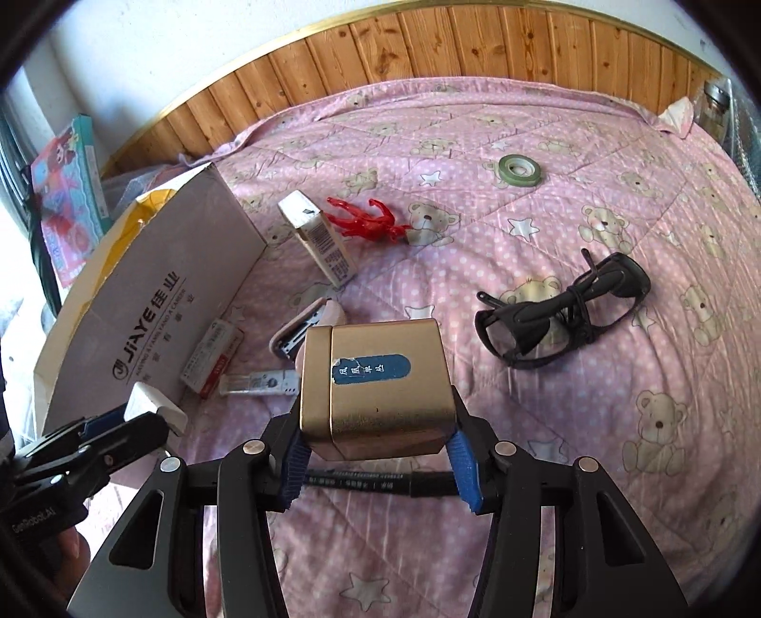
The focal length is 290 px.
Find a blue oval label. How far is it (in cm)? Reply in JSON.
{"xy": [375, 368], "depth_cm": 9.8}
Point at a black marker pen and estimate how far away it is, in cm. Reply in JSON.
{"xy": [375, 482], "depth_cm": 14.4}
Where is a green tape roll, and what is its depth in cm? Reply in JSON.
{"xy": [521, 170], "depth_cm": 26.5}
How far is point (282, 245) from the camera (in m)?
0.31
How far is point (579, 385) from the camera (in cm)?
14.9
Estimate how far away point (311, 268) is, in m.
0.27
